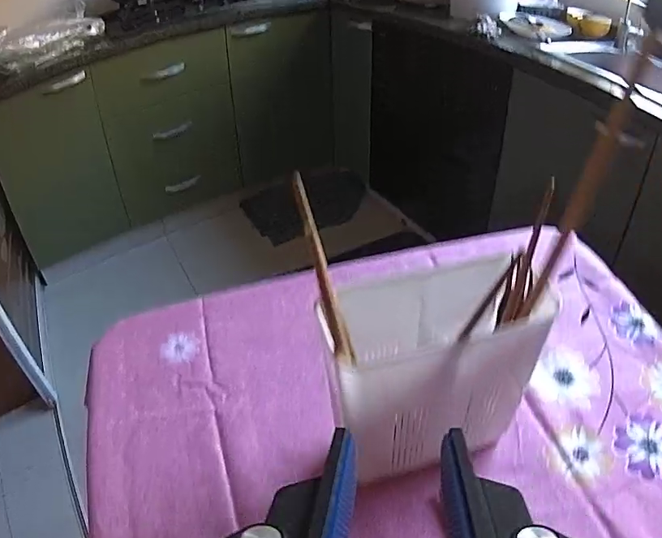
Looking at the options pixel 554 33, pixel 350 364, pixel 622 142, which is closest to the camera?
pixel 350 364

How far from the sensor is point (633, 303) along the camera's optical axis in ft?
1.627

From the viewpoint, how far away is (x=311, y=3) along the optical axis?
1.618 m

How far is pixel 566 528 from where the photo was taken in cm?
31.3

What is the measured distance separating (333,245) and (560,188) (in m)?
0.882

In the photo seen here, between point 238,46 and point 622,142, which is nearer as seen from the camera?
point 622,142

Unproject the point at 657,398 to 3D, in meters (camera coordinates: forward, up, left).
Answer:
(0.394, -0.120, -0.313)

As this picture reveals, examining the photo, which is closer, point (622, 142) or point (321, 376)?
point (321, 376)

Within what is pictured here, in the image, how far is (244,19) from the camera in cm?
154.6

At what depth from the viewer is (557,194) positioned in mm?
1083

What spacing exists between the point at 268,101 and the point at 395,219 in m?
0.654

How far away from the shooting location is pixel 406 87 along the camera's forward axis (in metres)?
1.464

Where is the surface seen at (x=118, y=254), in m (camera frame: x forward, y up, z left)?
(1.827, 0.072, 0.830)

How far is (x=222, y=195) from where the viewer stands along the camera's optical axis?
1.947 m

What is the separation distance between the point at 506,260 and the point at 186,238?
1706 millimetres

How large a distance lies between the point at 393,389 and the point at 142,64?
1.553 meters

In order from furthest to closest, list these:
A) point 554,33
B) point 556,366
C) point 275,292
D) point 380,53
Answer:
point 380,53 > point 554,33 > point 275,292 > point 556,366

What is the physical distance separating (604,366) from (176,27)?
156.5cm

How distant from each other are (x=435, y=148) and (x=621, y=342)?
1.100 m

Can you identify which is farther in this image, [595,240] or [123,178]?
[123,178]

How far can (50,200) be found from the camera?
5.134 ft

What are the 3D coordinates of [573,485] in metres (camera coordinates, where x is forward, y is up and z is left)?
(0.340, -0.173, -0.194)

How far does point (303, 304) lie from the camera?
1.709 ft
